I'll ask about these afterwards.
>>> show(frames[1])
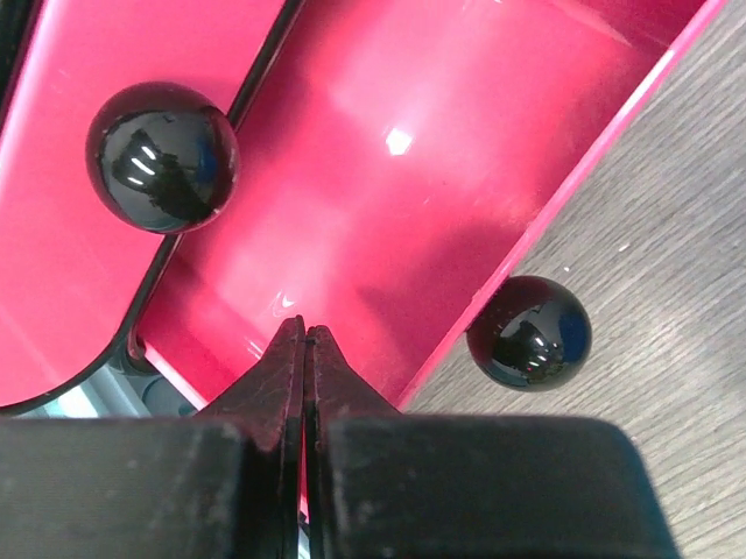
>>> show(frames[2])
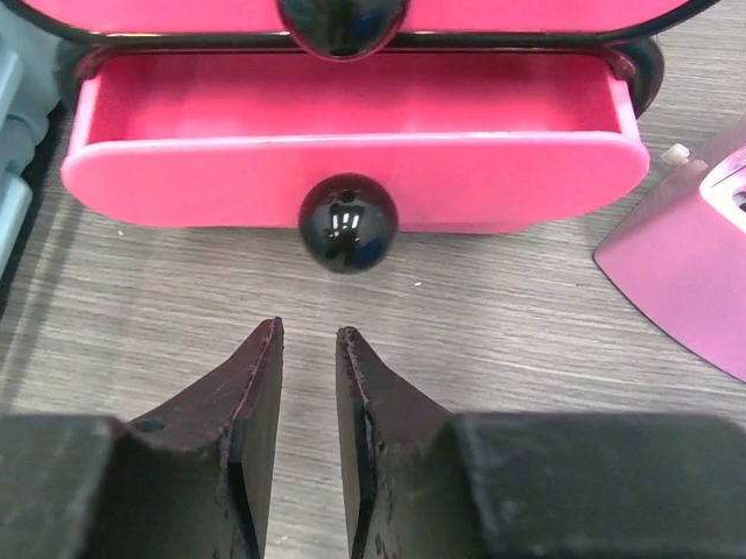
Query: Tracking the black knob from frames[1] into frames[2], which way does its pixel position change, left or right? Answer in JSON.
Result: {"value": "right"}
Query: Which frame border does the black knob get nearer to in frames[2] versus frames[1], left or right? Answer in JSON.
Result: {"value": "right"}
